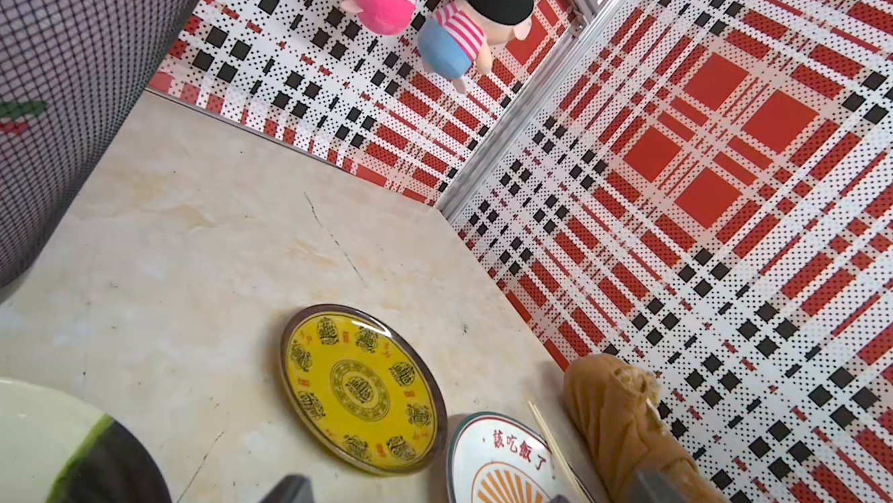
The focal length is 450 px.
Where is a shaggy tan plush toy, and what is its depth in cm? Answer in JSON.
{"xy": [607, 388], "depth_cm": 52.2}
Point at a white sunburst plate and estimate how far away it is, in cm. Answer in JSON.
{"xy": [504, 481], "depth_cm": 39.6}
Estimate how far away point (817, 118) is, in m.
0.648
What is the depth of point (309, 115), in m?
0.681
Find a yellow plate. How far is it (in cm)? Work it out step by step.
Location: (361, 388)
Opposite edges: (287, 324), (435, 455)
Apparent span = sqrt((435 - 287)**2 + (455 - 324)**2) = 198 px
Physical span ~ 14.6 cm
Depth = focal length * physical span / apparent span = 450 * 14.6 / 198 = 33.2 cm
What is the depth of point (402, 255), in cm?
61.7
